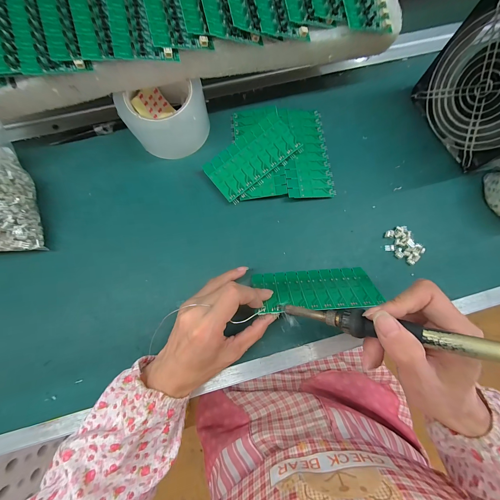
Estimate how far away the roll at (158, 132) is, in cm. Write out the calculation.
Edge pixels: (117, 113), (204, 97)
Real size ~ 11.6 cm
Size in pixels = sqrt((204 - 117)**2 + (113 - 97)**2) = 88 px
Focal length ~ 230 px
Distance = focal length * real size / size in pixels = 230 * 11.6 / 88 = 30.3 cm
